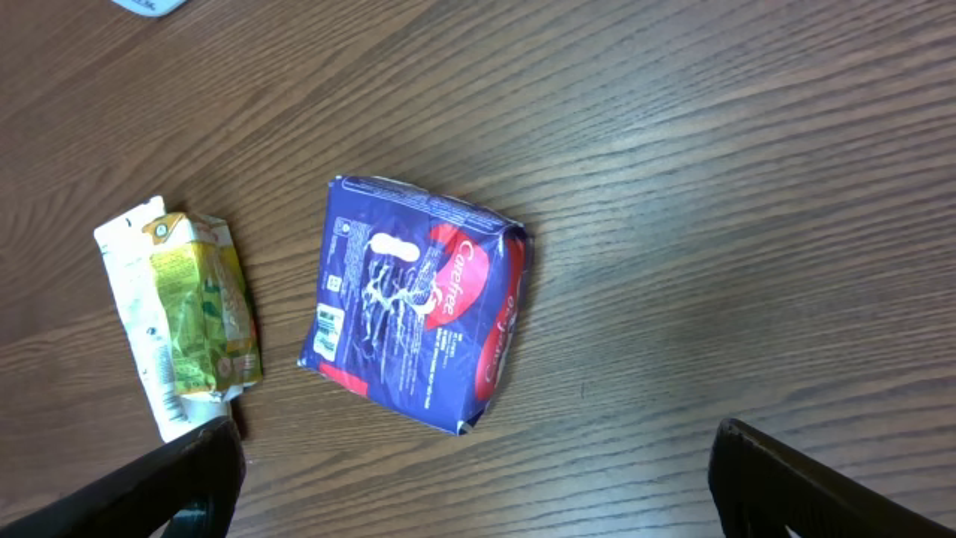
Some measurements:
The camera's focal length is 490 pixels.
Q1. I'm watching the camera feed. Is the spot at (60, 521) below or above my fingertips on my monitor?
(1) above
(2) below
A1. (2)

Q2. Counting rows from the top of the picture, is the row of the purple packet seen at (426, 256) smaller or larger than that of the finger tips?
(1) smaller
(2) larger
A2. (1)

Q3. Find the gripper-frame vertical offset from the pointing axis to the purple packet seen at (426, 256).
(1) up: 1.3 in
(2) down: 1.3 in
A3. (2)

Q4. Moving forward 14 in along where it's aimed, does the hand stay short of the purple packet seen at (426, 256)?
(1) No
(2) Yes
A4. (1)

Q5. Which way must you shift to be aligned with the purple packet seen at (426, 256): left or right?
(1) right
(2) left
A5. (2)

